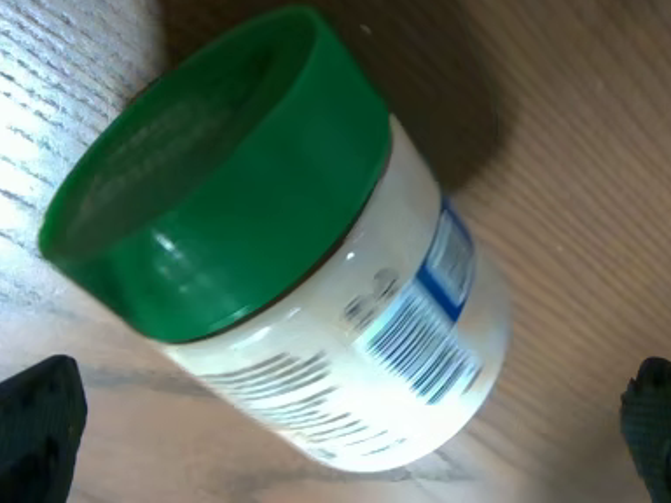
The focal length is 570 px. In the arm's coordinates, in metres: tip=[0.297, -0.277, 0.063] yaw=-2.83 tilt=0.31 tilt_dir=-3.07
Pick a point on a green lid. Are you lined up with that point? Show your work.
Green lid: pixel (212, 196)
Going straight down, the gripper lands at: (336, 370)
Gap right in the picture ≈ -0.017 m
Gap up in the picture ≈ 0.034 m
Picture right, in the arm's axes = (cos(yaw), sin(yaw)) = (cos(-2.83), sin(-2.83)) = (-0.952, -0.307)
Picture up, in the arm's axes = (-sin(yaw), cos(yaw)) = (0.307, -0.952)
Move = gap right × picture right + gap up × picture up = -0.017 × (-0.952, -0.307) + 0.034 × (0.307, -0.952) = (0.027, -0.027) m
Target = tip + move = (0.297, -0.277) + (0.027, -0.027) = (0.324, -0.304) m
Distance to move = √(0.027² + (-0.027)²) = 0.038 m
Lined up (within 0.02 m)? 0.038 ≥ 0.02, so no
